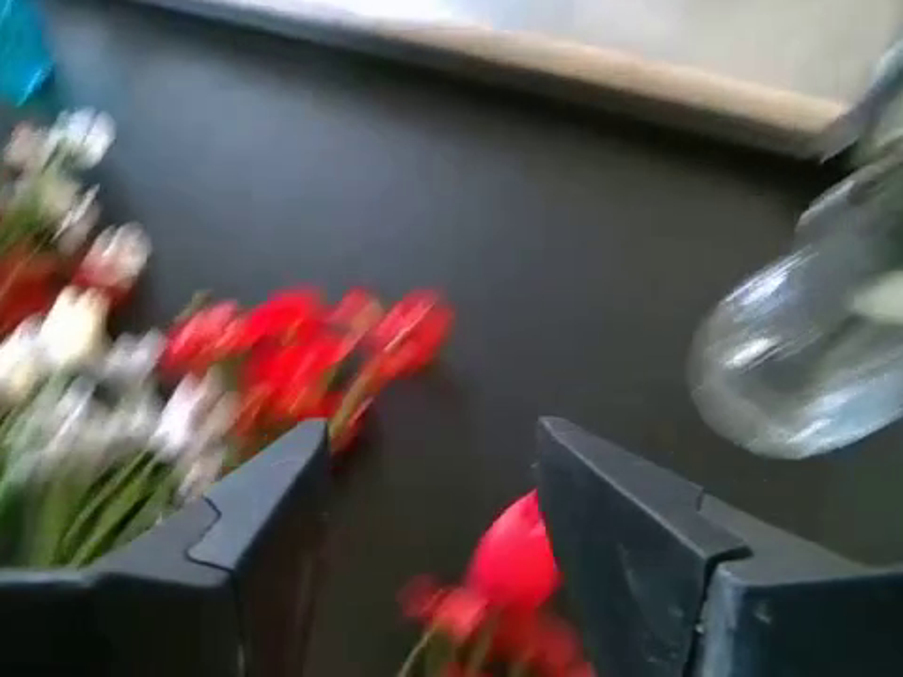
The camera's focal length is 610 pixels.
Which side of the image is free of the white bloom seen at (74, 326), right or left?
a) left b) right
b
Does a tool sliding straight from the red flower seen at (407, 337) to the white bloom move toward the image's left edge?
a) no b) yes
b
